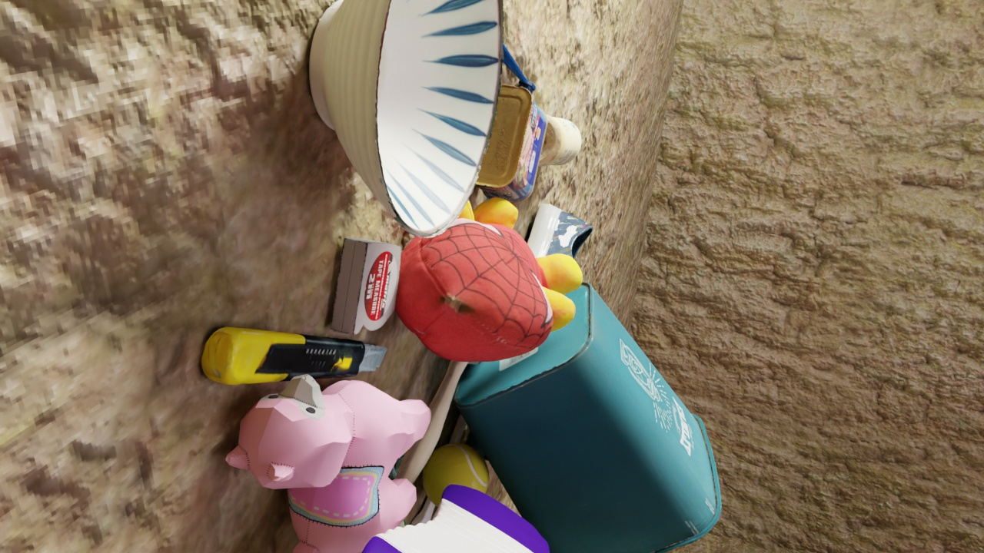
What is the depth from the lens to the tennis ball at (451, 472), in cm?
68.8
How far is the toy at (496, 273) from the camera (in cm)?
57.3
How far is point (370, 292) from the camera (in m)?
0.461
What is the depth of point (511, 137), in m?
0.630
